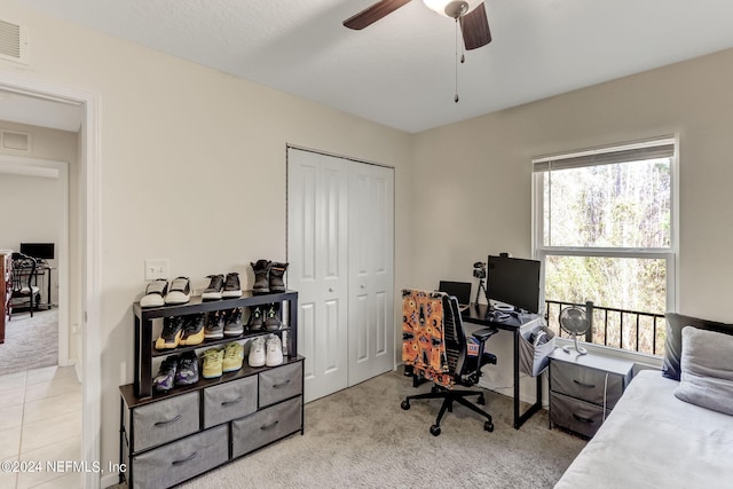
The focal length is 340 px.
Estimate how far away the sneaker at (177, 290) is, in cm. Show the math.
Edge pixels: (178, 276), (178, 304)
True size across the line of sight ≈ 15.6 cm
Apparent size = 304 − 276 = 28 px
Distance from the camera = focal length × true size / apparent size = 340 × 15.6 / 28 = 189.4 cm
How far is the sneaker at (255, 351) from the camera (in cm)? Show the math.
Edge pixels: (256, 337), (256, 367)
True size across the line of sight ≈ 20.1 cm
Apparent size = 367 − 337 = 30 px
Distance from the camera = focal length × true size / apparent size = 340 × 20.1 / 30 = 227.8 cm
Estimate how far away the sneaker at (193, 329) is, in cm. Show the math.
Edge pixels: (193, 315), (193, 345)
True size across the line of sight ≈ 18.1 cm
Apparent size = 345 − 315 = 30 px
Distance from the camera = focal length × true size / apparent size = 340 × 18.1 / 30 = 205.1 cm
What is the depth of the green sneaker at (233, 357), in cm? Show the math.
Edge pixels: (233, 341), (233, 371)
True size across the line of sight ≈ 19.4 cm
Apparent size = 371 − 341 = 30 px
Distance from the camera = focal length × true size / apparent size = 340 × 19.4 / 30 = 219.9 cm
